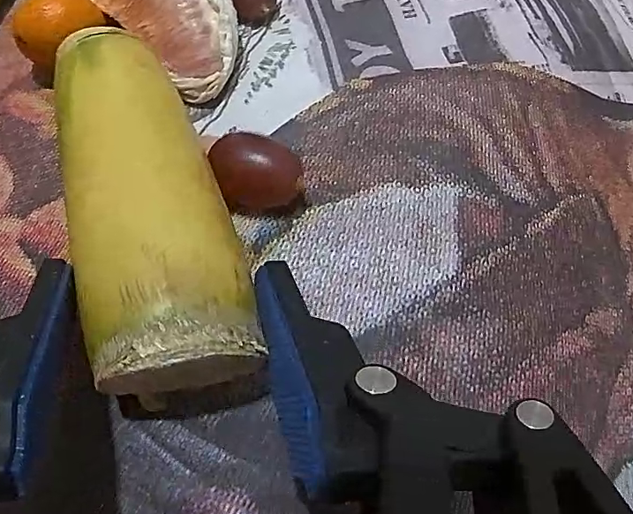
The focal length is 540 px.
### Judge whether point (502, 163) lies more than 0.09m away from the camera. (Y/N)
Y

